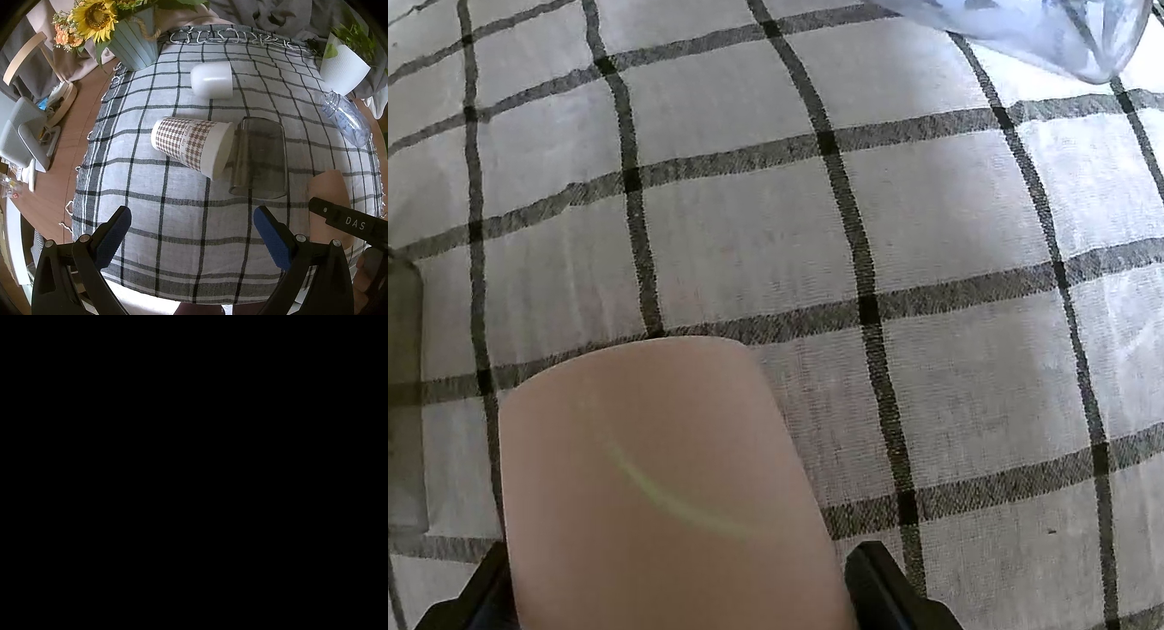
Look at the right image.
Question: Say which is more distant from the camera: point column 1057, row 256 or the pink cup @ column 679, row 577. Answer in JSON.
Answer: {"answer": "point column 1057, row 256"}

Question: Which is further into the scene, point column 504, row 347 or point column 540, row 628? Answer in JSON.
Answer: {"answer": "point column 504, row 347"}

Question: Estimate how far the pink cup @ column 679, row 577 lies from point column 504, row 347 in the physical scene. In cm, please. Answer in JSON.
Answer: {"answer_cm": 11}

Question: What's the as-the-crow-flies distance from point column 1057, row 256 to point column 540, row 628? In cm, please. Answer in JSON.
Answer: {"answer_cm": 16}

